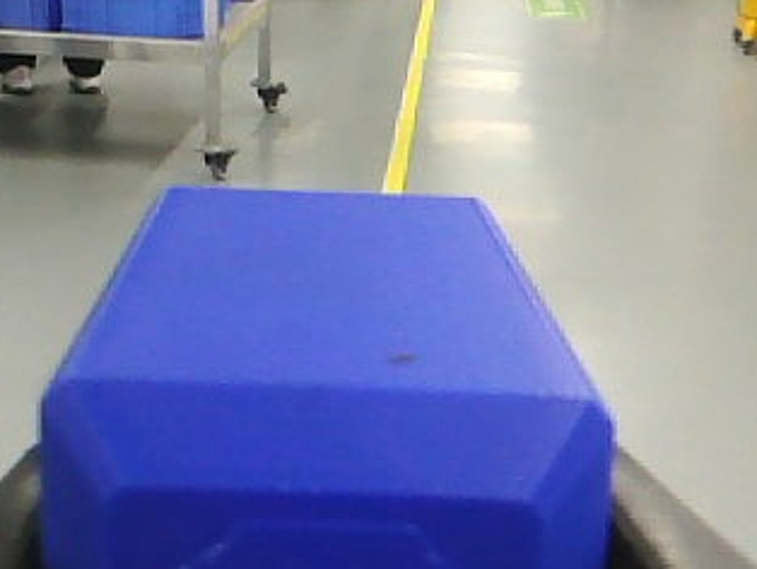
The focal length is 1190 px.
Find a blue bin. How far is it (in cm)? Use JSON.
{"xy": [324, 534], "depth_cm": 8.3}
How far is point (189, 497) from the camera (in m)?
0.08
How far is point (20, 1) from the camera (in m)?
3.28
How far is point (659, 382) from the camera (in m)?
2.30
